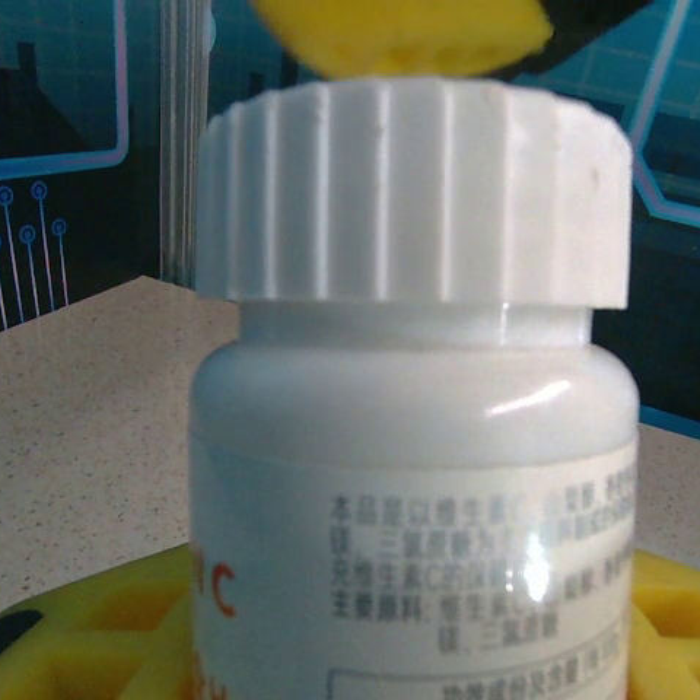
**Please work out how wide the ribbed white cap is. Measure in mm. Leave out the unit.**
19

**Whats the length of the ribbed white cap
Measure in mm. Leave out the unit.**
47

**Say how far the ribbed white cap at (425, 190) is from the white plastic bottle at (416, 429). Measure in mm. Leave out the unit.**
21

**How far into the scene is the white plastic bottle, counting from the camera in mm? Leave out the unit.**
48

